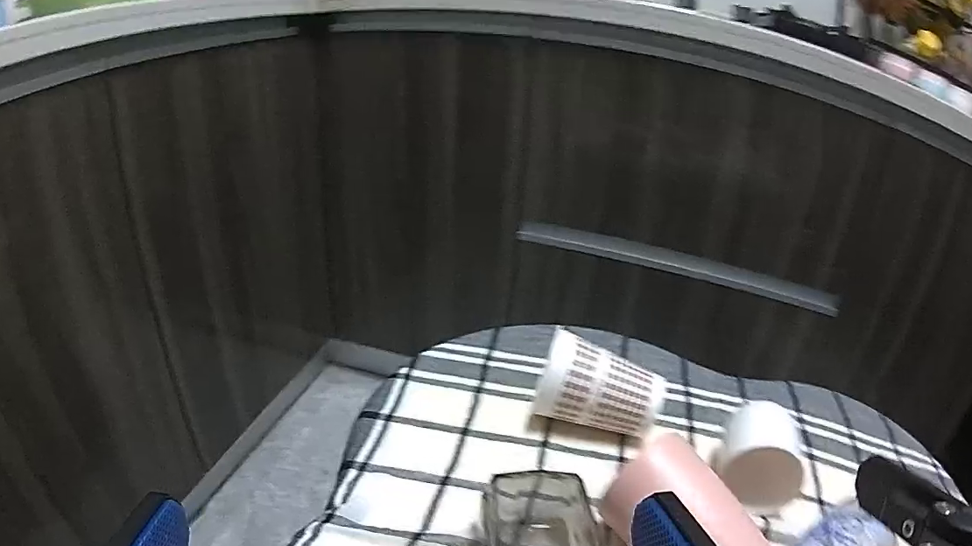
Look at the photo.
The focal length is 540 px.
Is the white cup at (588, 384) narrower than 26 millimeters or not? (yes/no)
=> no
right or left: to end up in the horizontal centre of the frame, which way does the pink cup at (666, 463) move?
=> left
